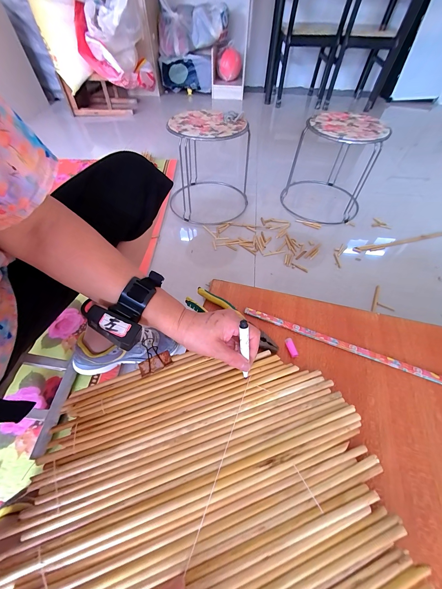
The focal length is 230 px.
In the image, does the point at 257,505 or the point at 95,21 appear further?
the point at 95,21

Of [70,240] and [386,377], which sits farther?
[386,377]

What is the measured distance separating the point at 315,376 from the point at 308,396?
0.114 feet

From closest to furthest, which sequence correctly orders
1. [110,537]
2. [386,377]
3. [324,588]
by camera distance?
[324,588], [110,537], [386,377]

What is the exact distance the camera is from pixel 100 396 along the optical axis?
336 millimetres

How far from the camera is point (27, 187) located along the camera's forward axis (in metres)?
0.22

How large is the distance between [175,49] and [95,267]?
2741mm

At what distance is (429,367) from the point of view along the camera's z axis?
38.2 centimetres

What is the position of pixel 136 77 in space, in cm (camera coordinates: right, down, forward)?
(-61.7, -158.7, 167.0)

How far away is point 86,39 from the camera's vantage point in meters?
1.46

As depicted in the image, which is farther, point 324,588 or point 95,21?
point 95,21

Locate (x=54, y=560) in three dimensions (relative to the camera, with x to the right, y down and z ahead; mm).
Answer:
(-176, 281, 241)

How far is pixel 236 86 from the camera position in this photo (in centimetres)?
218.0

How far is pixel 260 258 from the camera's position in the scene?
0.86m

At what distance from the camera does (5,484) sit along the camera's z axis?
18.16 inches

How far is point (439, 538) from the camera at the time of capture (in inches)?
10.49

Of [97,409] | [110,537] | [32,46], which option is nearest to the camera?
[110,537]

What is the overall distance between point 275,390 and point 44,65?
2638mm

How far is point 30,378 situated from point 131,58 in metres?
2.17

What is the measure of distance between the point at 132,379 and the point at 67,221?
237 mm

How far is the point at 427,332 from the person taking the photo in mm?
414

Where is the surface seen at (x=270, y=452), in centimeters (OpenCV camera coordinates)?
(6.4, 20.3, 29.4)

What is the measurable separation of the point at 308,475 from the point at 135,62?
2462 mm
